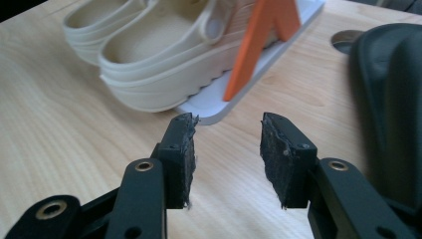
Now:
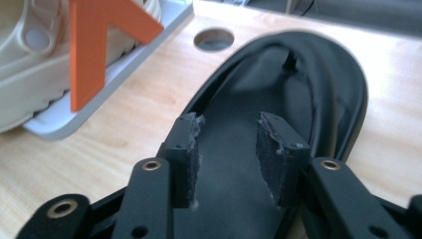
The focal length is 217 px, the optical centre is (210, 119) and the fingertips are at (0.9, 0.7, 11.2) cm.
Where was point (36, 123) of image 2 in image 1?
[191, 107]
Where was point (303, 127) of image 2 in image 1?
out of view
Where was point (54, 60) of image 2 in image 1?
[216, 49]
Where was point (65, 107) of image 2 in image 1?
[214, 94]
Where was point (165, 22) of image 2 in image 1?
[303, 19]
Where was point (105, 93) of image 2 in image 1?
[249, 86]
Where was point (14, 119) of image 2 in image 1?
[175, 100]
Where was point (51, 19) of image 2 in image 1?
[227, 10]
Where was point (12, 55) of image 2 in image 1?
[192, 42]
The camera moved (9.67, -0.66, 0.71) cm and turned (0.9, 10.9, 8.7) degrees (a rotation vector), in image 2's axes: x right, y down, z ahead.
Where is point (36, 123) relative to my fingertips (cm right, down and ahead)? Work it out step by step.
Same point in image 1: (191, 107)
Lens distortion: small
With the camera's turn undone = (191, 107) rotated by (-0.9, -10.9, -8.7) degrees = (147, 116)
Disparity in x = 147 - 36 = 111 px
Pixels from centre = 147 - 210 = -63 px
Depth = (focal length · move right - pixels from centre · move ahead) / disparity = (217 · 9.67 - (-63) · 0.71) / 111 = (2098.39 - (-44.73)) / 111 = 2143.12 / 111 = 19.3 cm
Right of the camera ≈ -15.7 cm
Down from the camera ≈ 0.4 cm
Offset = (right, down, depth) - fingertips = (-15.7, 0.4, 19.3) - (0.9, 0.7, 11.2) = (-16.6, -0.3, 8.1) cm
Would closing now pinch that exact spot? no
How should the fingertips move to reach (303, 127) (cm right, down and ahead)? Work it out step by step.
Same point in image 1: out of view, so can't triangulate
Estimated depth ≈ 17.3 cm
Right of the camera = (x - centre x) · depth / focal length = (303 - 210) · 17.3 / 217 = 7.4 cm
Down from the camera = (y - centre y) · depth / focal length = (127 - 119) · 17.3 / 217 = 0.6 cm
Offset = (right, down, depth) - fingertips = (7.4, 0.6, 17.3) - (0.9, 0.7, 11.2) = (6.5, -0.1, 6.1) cm
Would closing now pinch that exact spot? no
